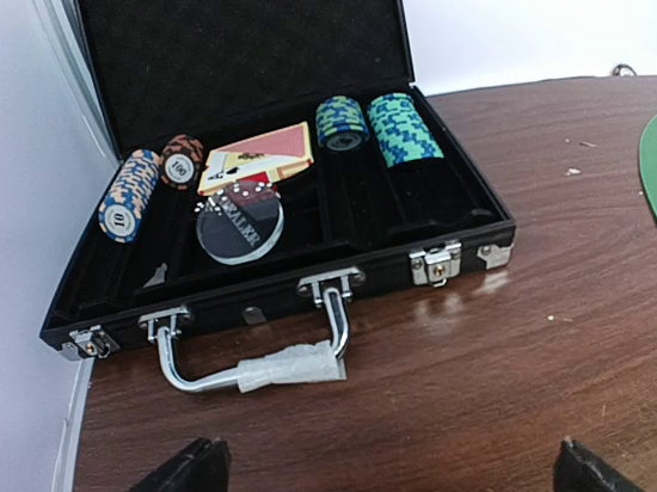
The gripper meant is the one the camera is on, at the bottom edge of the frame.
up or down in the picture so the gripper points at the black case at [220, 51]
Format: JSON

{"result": "up"}

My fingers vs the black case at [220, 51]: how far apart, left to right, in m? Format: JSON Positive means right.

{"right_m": -0.149}

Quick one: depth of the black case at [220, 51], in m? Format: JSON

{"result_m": 0.305}

